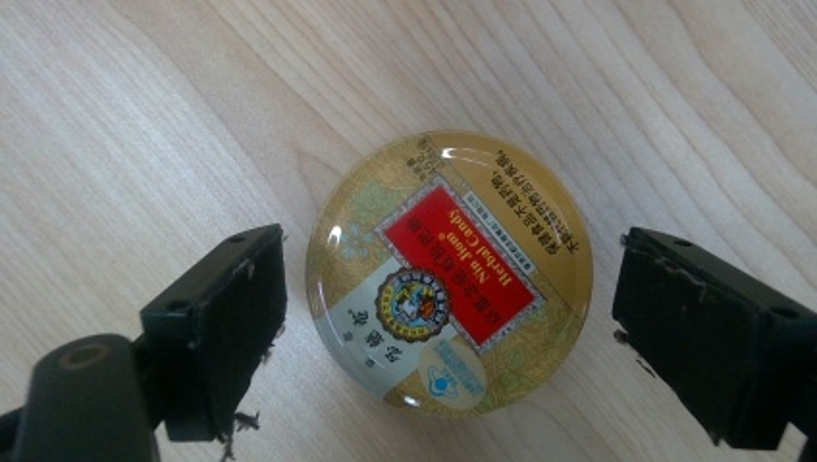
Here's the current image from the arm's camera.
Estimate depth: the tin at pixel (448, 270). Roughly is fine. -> 10 centimeters
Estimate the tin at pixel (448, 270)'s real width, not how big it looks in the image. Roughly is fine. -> 7 centimeters
